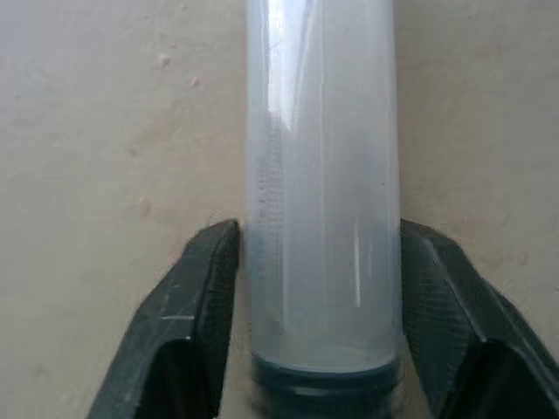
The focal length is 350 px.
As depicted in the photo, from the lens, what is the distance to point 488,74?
0.10 m

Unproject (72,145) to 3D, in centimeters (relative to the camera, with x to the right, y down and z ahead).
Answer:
(-6.3, -2.0, 10.4)

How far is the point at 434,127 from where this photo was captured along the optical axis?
0.327 ft

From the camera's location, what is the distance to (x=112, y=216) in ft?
0.33

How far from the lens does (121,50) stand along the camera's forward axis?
0.351 ft

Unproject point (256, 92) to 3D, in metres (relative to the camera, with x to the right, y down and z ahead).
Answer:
(-0.007, -0.033, 0.097)

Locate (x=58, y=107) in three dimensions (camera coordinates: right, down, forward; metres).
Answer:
(-0.068, -0.032, 0.105)

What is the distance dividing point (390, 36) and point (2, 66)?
0.12 meters

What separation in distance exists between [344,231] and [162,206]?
5.3 cm

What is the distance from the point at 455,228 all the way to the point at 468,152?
0.02 m

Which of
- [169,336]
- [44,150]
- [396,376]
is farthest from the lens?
[44,150]

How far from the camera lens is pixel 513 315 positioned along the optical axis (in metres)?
0.06

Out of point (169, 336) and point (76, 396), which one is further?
point (76, 396)

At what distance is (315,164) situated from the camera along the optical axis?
0.09 meters

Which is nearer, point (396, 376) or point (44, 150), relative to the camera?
point (396, 376)

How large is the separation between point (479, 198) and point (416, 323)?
45mm

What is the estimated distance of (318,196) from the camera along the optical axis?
0.08 metres

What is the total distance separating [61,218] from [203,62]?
6.3 cm

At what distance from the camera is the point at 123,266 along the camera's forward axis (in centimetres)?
9.8

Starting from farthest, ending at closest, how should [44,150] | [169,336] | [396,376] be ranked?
[44,150] > [396,376] > [169,336]

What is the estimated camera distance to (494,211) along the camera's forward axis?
9.9cm

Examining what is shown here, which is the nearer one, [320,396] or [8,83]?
[320,396]

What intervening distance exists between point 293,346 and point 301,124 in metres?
0.06
